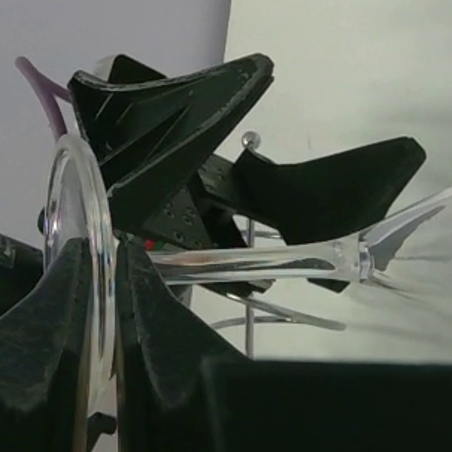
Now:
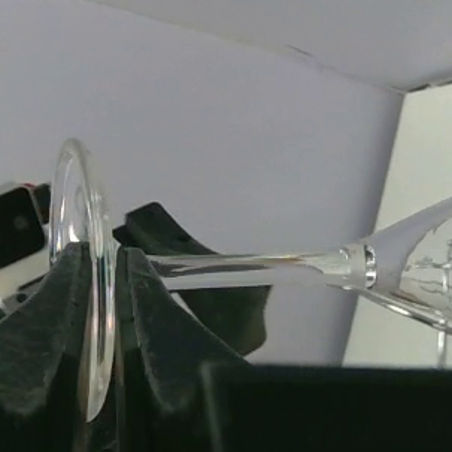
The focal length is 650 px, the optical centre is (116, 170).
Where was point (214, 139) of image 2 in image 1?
[16, 48]
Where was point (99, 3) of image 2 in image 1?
out of view
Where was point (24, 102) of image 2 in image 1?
out of view
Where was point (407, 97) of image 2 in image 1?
out of view
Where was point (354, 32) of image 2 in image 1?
out of view
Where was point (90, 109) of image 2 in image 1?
out of view
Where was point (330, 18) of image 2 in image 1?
out of view
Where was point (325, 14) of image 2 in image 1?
out of view
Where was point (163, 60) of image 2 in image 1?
out of view
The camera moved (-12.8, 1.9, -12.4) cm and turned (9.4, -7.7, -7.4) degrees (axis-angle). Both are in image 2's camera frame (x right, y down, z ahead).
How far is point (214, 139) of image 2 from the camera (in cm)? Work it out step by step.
Same point in image 1: (16, 48)
Lens distortion: small
With the camera's turn undone = (16, 48) rotated by (-9.4, 7.7, 7.4) degrees = (114, 151)
Shift in x = 114 - 214 = -100 px
Pixels from centre = 114 - 116 = -2 px
Depth = (focal length × move right - pixels from centre × move ahead) / shift = (650 × (-12.8) - (-2) × (-12.4)) / (-100) = (-8320 - 24.8) / (-100) = -8344.8 / (-100) = 83.4 cm
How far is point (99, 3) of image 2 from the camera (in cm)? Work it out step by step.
Same point in image 1: out of view, so can't triangulate
Depth by eye ≈ 81.6 cm
